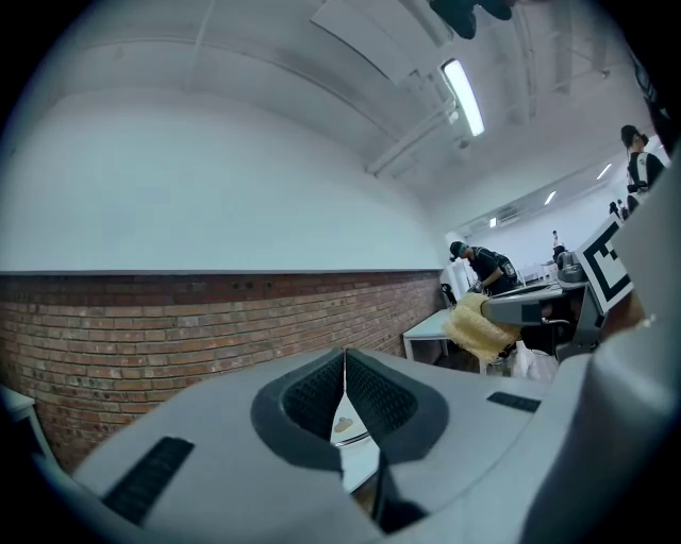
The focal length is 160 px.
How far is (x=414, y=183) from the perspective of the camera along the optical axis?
2786 millimetres

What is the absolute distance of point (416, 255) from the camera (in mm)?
2097

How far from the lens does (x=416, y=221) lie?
251.7 centimetres

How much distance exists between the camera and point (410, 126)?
160.5 centimetres

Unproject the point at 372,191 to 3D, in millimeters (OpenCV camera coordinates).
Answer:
(359, -946, 1816)

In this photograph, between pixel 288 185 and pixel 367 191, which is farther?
pixel 367 191

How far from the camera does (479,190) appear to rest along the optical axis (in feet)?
7.649

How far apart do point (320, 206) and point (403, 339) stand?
1.502 m

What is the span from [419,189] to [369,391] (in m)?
3.876

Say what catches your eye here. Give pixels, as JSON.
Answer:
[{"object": "lid", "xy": [346, 427]}]

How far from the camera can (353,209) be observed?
1.450 meters

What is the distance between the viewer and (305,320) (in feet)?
3.271

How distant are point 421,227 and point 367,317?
6.786ft

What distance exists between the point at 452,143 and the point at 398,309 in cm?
271.1

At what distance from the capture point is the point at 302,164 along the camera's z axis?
3.908ft

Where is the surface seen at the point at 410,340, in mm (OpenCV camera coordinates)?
(701, 743, 1534)

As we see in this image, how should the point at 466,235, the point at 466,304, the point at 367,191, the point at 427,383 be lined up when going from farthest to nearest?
the point at 466,235 → the point at 367,191 → the point at 466,304 → the point at 427,383

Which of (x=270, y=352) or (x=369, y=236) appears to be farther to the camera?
(x=369, y=236)
